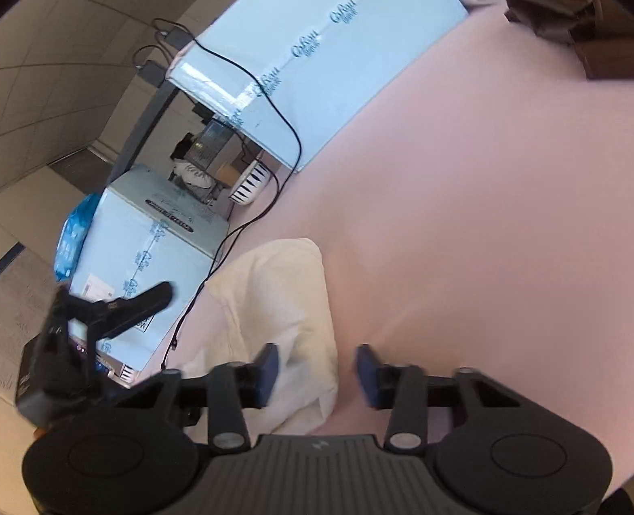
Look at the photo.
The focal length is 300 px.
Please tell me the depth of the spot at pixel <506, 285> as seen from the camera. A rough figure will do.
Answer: Approximately 0.12 m
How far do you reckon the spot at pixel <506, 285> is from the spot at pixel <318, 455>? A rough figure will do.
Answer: Approximately 0.12 m
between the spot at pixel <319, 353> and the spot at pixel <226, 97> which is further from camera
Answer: The spot at pixel <226, 97>
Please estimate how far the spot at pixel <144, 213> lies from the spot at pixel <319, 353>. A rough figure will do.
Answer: Approximately 0.49 m
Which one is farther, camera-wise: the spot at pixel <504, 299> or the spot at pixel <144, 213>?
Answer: The spot at pixel <144, 213>
